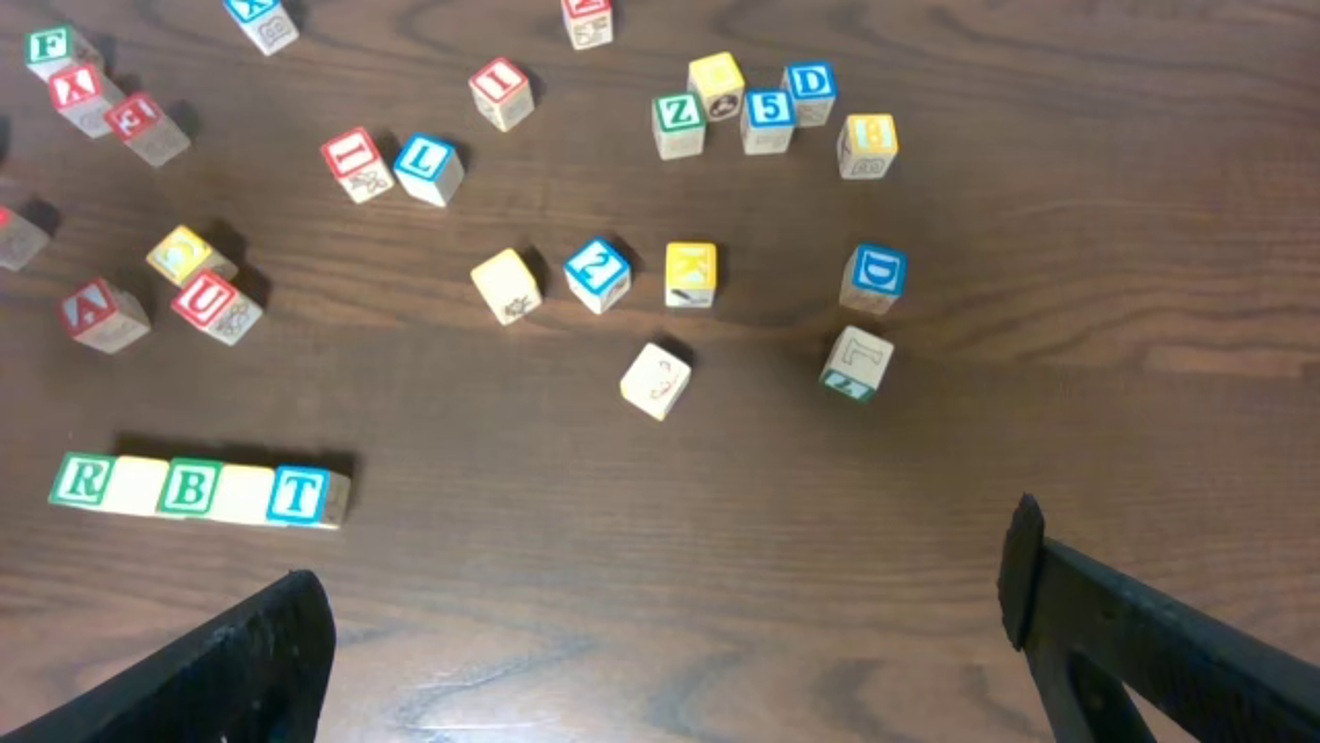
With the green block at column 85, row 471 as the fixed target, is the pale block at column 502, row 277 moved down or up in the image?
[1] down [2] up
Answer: [1]
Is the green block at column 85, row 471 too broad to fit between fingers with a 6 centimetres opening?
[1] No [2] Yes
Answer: [1]
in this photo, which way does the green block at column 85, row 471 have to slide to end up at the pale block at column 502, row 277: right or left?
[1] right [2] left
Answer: [1]
